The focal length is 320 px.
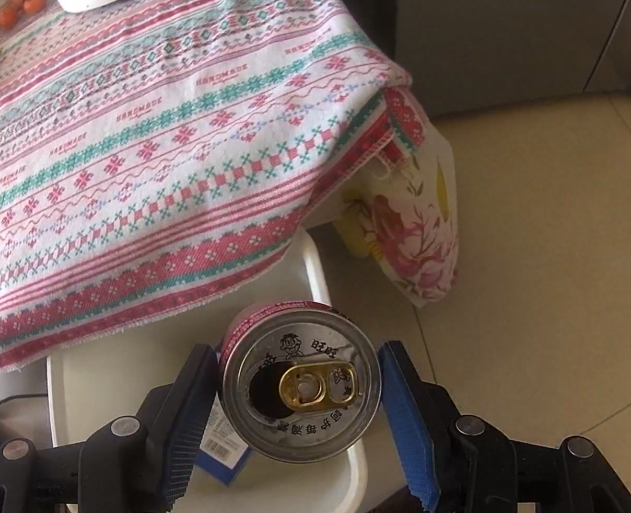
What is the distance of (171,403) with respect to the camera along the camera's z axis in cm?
8.0

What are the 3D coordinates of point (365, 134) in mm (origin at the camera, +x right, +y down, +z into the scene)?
(35, -82, 226)

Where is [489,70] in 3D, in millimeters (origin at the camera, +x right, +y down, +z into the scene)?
(298, -305, 473)

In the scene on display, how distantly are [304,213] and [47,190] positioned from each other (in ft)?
0.710

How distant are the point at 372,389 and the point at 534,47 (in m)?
0.626

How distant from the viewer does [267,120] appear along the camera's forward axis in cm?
22.6

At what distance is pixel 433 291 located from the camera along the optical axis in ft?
1.246

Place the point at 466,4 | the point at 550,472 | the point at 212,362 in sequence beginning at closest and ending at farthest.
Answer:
the point at 550,472
the point at 212,362
the point at 466,4

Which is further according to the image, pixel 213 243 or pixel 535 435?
pixel 535 435

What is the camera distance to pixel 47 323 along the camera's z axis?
20.8 centimetres

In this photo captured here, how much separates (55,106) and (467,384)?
2.027 ft

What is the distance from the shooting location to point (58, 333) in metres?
0.214

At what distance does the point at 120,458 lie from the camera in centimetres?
6.0

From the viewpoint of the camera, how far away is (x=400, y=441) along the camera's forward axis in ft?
0.290

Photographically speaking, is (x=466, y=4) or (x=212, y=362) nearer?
(x=212, y=362)

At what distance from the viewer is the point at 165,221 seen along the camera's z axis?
0.221 m

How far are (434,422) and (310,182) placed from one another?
6.68 inches

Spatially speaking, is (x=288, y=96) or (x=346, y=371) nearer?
(x=346, y=371)

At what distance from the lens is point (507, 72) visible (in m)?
0.483

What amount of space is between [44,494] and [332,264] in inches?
18.92

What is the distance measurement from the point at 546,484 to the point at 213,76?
31.0cm

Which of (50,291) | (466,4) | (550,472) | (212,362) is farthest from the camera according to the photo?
(466,4)

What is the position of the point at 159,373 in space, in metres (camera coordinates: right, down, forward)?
(-0.132, 0.102, 0.266)
